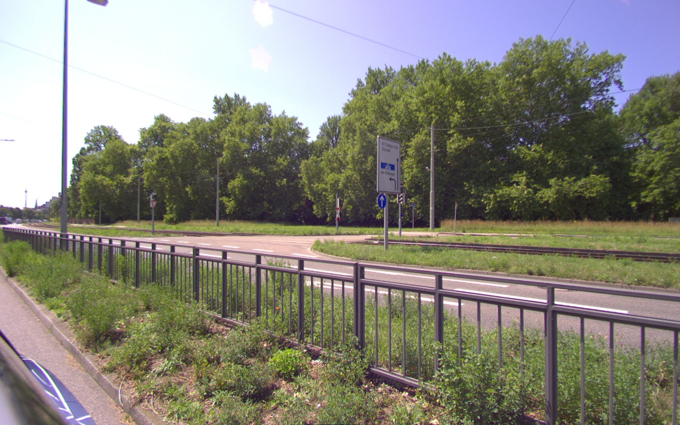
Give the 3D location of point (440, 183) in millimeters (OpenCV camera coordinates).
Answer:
(12394, -3129, 41404)

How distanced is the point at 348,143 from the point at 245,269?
48942 mm

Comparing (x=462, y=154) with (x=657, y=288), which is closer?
(x=657, y=288)

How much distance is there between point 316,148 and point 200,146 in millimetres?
23224

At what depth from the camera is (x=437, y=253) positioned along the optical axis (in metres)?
12.3

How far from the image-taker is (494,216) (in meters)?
38.8

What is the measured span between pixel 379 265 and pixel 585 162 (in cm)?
3767

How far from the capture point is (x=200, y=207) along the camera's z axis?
67.5 m

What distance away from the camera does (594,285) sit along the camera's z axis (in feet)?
27.8

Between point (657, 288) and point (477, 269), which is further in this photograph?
point (477, 269)

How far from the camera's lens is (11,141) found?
3303 centimetres

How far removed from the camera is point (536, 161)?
1528 inches

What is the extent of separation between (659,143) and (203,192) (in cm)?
7011

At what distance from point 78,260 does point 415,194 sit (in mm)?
39152

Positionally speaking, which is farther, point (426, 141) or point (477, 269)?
point (426, 141)

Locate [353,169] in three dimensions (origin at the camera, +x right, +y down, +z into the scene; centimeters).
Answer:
(267, -568, 4887)

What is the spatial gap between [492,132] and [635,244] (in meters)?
29.9

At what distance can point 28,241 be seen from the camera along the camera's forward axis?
13373 mm

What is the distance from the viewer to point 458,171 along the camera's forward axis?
1737 inches

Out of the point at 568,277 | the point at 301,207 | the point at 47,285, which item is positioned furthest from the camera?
the point at 301,207

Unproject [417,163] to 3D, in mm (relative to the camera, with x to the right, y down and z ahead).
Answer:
(9929, -5646, 42417)

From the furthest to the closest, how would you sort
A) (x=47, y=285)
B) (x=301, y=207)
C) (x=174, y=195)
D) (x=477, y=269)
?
(x=301, y=207) > (x=174, y=195) > (x=477, y=269) > (x=47, y=285)

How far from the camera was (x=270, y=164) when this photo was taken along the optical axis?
234 ft
